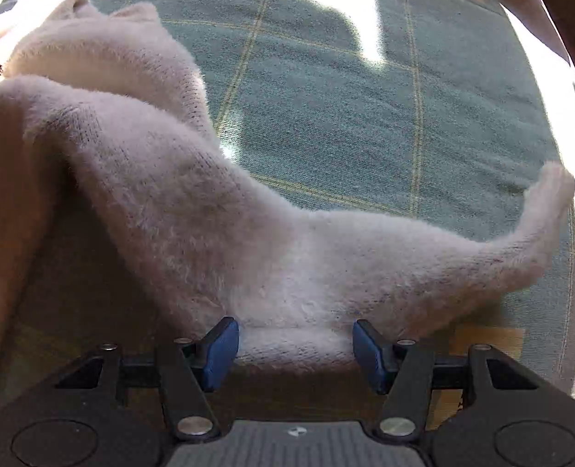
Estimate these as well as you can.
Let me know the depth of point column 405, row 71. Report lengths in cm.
29.0cm or so.

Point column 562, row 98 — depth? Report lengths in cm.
32.6cm from the camera.

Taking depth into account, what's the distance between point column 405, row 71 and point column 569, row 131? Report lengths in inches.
Close to 9.6in.

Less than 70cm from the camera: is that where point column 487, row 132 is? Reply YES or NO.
YES.

